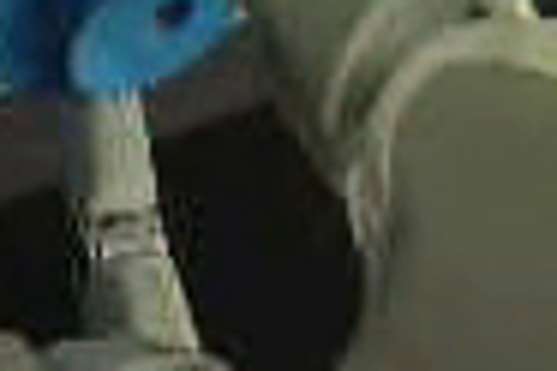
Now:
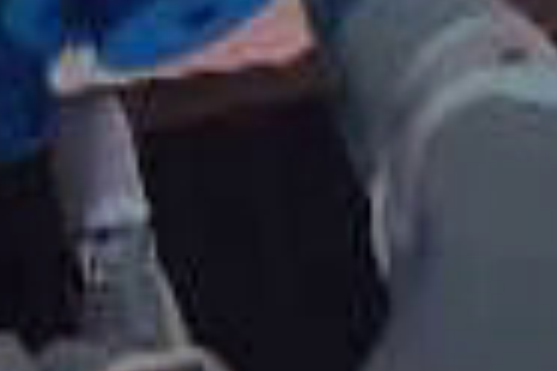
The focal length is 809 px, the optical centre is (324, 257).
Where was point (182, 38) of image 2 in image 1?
moved
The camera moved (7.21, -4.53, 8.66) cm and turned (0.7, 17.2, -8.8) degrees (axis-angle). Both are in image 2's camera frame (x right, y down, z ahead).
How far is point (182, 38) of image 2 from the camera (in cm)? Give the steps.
Same point in image 1: it moved, so can't triangulate
Estimated depth ≈ 14.3 cm
